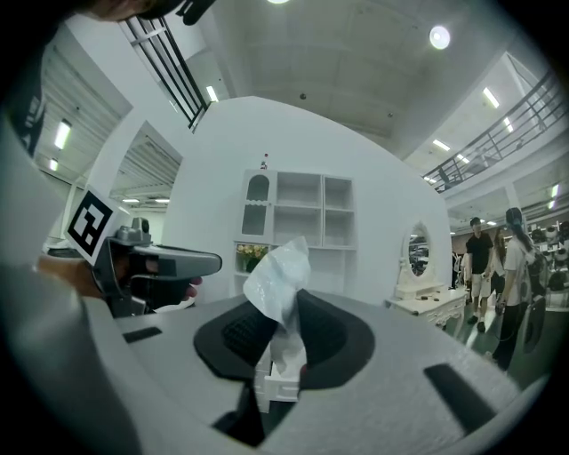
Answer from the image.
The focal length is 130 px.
Distance of point (277, 329) relative to point (289, 235)? Measure in cm. Say it as you would aloud. one hundred eighteen centimetres
depth of point (340, 115) relative to point (239, 246), how much more
Measure in cm. Say it as you would aloud. two hundred sixty-nine centimetres
depth check: point (220, 162) vs point (277, 329), which is farther point (220, 162)
Work out how far point (289, 235) is from the camera's viewpoint. Measure in cm. Say it as you would aloud. one hundred twenty-eight centimetres
